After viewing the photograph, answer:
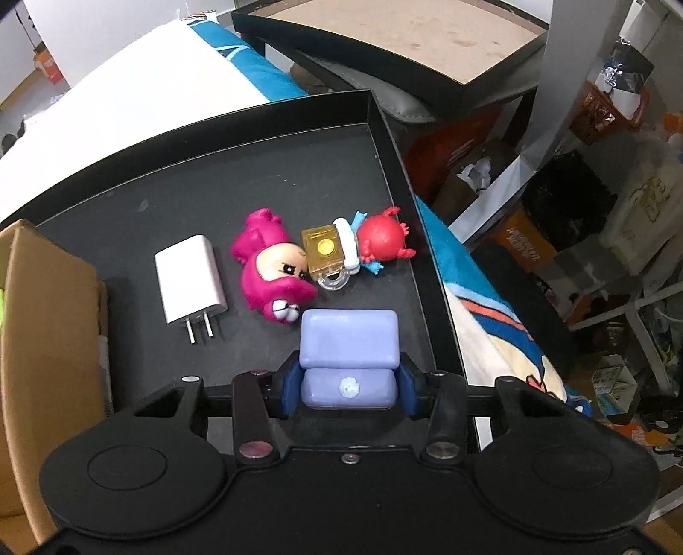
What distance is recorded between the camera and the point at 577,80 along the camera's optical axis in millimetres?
160

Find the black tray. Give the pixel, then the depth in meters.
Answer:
[192,183], 0.212 meters

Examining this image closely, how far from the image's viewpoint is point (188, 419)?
66 millimetres

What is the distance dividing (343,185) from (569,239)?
46.9 centimetres

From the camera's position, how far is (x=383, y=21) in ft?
1.100

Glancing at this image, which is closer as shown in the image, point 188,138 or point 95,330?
point 95,330

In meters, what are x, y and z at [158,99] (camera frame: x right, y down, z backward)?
(-0.202, -0.191, -0.247)

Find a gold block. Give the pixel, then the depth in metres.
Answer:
(322,250), 0.174 metres

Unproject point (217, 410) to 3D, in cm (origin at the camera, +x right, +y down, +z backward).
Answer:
(-4.2, 4.1, -8.8)

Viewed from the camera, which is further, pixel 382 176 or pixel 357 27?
pixel 357 27

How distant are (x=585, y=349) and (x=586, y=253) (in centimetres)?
23.9

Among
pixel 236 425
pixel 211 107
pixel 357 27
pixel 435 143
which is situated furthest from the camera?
pixel 435 143

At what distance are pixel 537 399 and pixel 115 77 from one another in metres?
0.518

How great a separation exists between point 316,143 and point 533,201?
0.416 metres

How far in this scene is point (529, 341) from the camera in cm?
20.3

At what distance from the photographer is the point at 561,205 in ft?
1.497

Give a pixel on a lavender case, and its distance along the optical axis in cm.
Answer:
(348, 337), 12.5 cm

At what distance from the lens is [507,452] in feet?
0.169

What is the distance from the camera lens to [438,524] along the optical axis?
0.123ft

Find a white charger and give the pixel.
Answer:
(190, 280)

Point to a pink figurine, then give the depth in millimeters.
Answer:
(270, 266), 160 millimeters

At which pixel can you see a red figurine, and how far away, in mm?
[379, 238], 175 mm

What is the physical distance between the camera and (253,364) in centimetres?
17.6
